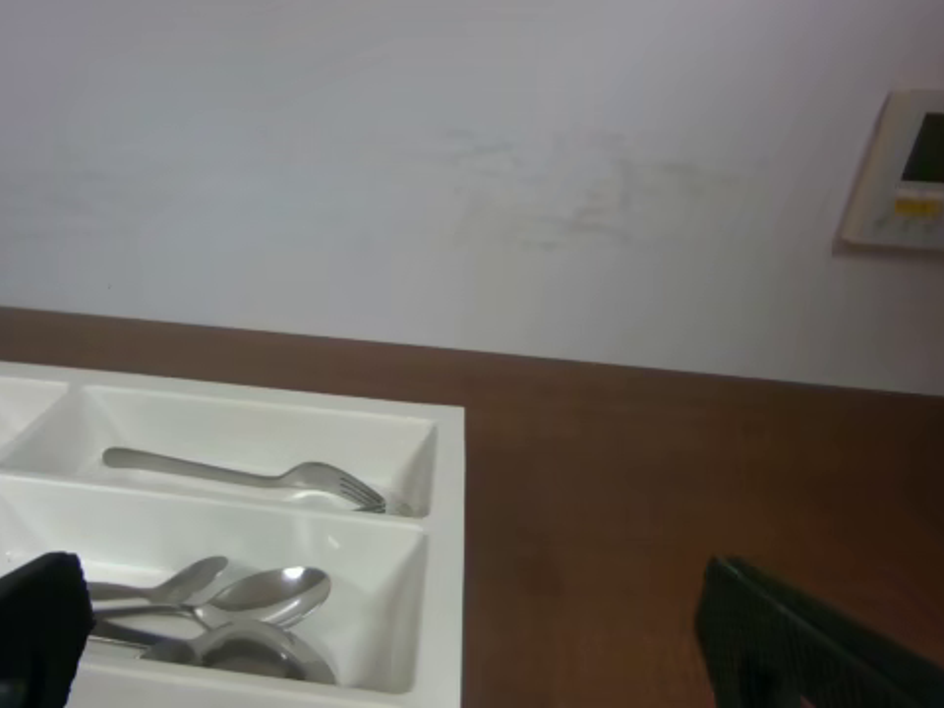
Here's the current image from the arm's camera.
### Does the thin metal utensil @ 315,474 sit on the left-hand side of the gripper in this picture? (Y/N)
Y

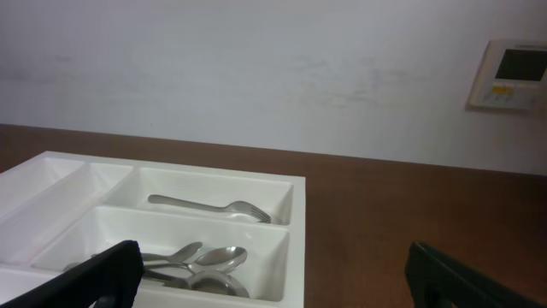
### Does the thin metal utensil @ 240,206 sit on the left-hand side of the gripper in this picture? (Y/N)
Y

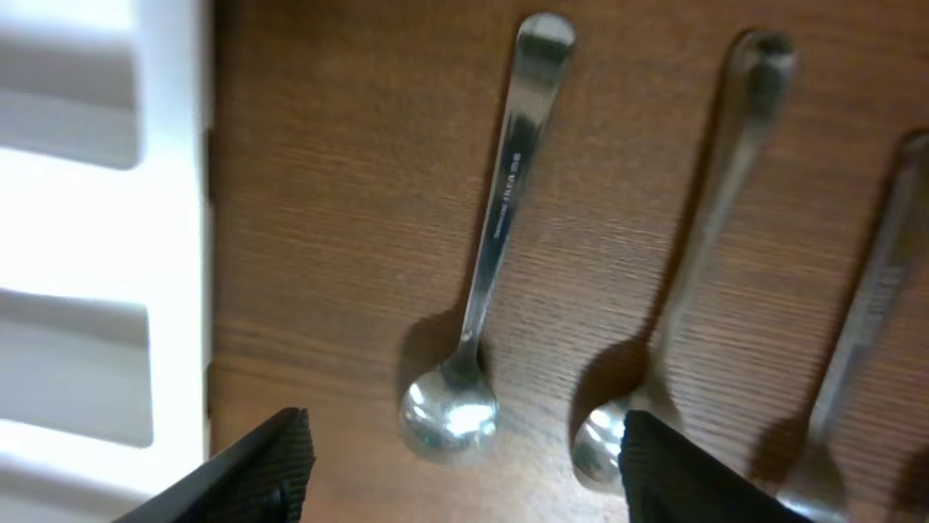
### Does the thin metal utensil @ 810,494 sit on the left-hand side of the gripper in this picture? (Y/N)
N

